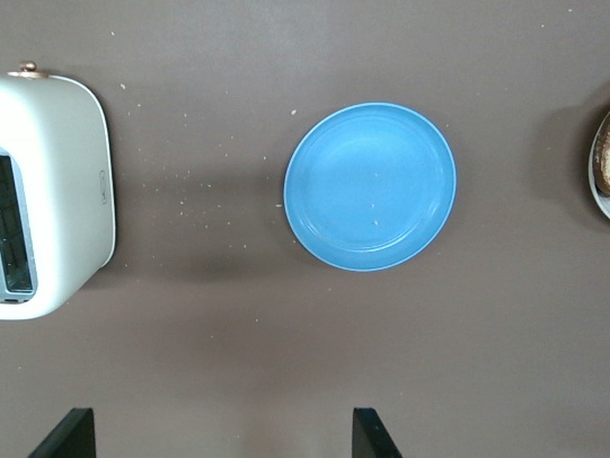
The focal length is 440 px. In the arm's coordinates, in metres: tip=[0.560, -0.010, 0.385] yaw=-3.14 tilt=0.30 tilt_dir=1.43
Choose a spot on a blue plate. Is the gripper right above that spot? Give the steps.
Blue plate: pixel (370, 179)
Spot straight below the gripper: (257, 182)
Offset right in the image ~ 0.135 m
Offset up in the image ~ 0.004 m
Image right, in the arm's axes = (cos(yaw), sin(yaw)) = (cos(-3.14), sin(-3.14)) = (-1.000, -0.002)
Image up, in the arm's axes = (-sin(yaw), cos(yaw)) = (0.002, -1.000)
Move = offset right * image right + offset up * image up = 0.135 * (-1.000, -0.002) + 0.004 * (0.002, -1.000) = (-0.135, -0.004) m
Goal = tip + move = (0.560, -0.010) + (-0.135, -0.004) = (0.425, -0.014) m
Length of the move = sqrt((-0.135)**2 + (-0.004)**2) = 0.135 m
Lined up (within 0.02 m)? 0.135 >= 0.02, so no
